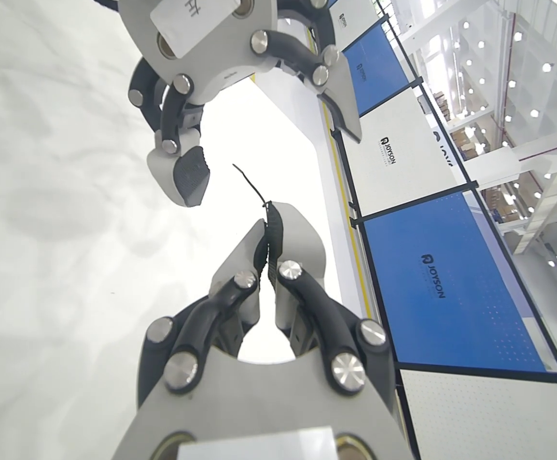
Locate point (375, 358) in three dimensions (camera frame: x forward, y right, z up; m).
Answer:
(0.067, 0.029, -0.038)

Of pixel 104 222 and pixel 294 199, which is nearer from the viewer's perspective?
pixel 104 222

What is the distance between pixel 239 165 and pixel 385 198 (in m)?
2.304

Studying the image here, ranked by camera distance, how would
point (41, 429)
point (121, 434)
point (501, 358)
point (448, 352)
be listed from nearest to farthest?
point (41, 429) < point (121, 434) < point (501, 358) < point (448, 352)

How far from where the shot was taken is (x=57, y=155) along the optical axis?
174mm

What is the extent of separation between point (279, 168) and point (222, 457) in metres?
0.449

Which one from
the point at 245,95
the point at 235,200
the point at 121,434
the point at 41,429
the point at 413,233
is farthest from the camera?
the point at 413,233

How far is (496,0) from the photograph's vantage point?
3044 millimetres

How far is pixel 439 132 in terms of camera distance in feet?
6.981

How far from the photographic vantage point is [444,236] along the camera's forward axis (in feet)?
6.434

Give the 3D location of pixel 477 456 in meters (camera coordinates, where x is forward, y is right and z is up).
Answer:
(1.532, 1.327, -1.510)

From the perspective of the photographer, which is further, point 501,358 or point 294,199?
point 501,358

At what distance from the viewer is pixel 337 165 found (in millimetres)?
2644

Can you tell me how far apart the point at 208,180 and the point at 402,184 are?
2493 mm

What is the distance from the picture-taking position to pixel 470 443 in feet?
5.145

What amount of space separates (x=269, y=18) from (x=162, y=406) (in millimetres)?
148

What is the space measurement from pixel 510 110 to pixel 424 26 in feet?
7.058

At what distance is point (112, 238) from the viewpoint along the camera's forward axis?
191 millimetres

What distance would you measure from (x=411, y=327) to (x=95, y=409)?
2343 millimetres

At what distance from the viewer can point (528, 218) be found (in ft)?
12.396

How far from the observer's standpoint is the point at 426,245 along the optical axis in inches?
79.83

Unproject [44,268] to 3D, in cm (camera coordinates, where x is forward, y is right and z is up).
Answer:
(15.2, -17.1, -2.8)

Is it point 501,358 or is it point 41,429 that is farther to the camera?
point 501,358
